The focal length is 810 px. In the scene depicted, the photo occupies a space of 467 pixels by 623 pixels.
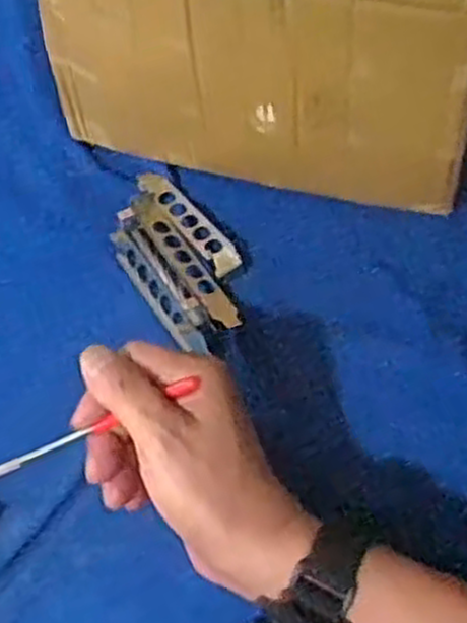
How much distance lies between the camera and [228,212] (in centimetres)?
56.9

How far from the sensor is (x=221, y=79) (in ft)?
1.60

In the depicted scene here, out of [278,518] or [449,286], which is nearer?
[278,518]

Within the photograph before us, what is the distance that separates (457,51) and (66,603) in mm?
359

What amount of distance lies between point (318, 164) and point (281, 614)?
291 millimetres

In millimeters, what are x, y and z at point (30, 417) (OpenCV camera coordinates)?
(-119, 61, 495)

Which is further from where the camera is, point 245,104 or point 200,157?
point 200,157

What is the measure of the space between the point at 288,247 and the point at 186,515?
0.23 metres

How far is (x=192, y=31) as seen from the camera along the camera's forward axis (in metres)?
0.46

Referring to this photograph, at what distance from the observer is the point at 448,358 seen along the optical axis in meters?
0.49

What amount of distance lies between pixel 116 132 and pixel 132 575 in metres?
0.31

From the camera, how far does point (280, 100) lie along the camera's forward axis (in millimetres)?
499

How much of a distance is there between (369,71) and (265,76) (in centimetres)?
6.4

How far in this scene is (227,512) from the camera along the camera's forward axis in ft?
1.23

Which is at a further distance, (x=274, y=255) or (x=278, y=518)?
(x=274, y=255)

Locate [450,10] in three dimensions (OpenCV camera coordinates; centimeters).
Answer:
(11.7, -16.2, 41.7)

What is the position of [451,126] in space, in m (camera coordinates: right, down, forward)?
(0.134, -0.114, 0.483)

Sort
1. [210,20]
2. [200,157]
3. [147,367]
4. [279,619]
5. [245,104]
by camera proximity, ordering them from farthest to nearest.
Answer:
1. [200,157]
2. [245,104]
3. [210,20]
4. [147,367]
5. [279,619]

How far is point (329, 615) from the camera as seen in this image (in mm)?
366

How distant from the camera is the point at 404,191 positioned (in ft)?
1.78

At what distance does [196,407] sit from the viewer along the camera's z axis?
0.39 m

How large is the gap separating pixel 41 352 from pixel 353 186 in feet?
0.77

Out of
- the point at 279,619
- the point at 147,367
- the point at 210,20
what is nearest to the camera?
the point at 279,619
